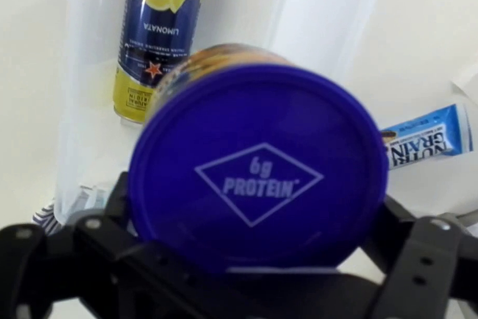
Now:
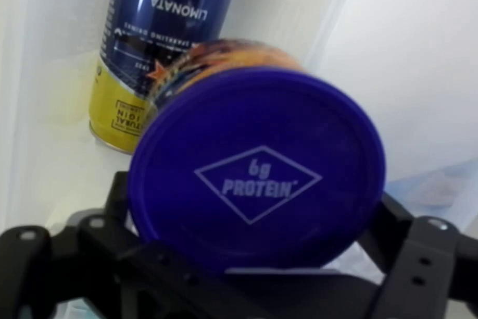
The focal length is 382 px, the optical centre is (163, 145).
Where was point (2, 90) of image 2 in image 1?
[56, 89]
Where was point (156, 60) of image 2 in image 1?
[150, 61]
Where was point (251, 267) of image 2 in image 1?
moved
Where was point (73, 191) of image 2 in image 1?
[105, 158]
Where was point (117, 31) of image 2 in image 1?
[126, 45]
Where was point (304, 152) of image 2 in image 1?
moved
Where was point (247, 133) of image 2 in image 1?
moved
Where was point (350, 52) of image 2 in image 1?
[290, 47]
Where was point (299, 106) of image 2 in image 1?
moved
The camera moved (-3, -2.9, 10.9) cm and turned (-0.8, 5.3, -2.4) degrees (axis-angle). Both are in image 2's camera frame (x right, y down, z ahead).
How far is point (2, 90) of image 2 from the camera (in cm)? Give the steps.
Match in image 1: (56, 89)
Lens distortion: small
With the camera's turn undone = (56, 89) rotated by (0.8, -5.3, 2.4) degrees = (19, 76)
Parallax in x = 19 - 2 = 17 px
Pixels from centre = 19 - 163 = -144 px
Depth = (focal length * move right - pixels from centre * move ahead) / parallax = (382 * (-3) - (-144) * 10.9) / 17 = (-1146 - (-1569.6)) / 17 = 423.6 / 17 = 24.9 cm
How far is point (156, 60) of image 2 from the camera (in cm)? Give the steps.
Match in image 1: (150, 61)
Lens distortion: small
With the camera's turn undone = (150, 61) rotated by (0.8, -5.3, 2.4) degrees = (118, 54)
Parallax in x = 118 - 156 = -38 px
Pixels from centre = 118 - 163 = -45 px
Depth = (focal length * move right - pixels from centre * move ahead) / parallax = (382 * (-3) - (-45) * 10.9) / (-38) = (-1146 - (-490.5)) / (-38) = -655.5 / (-38) = 17.2 cm
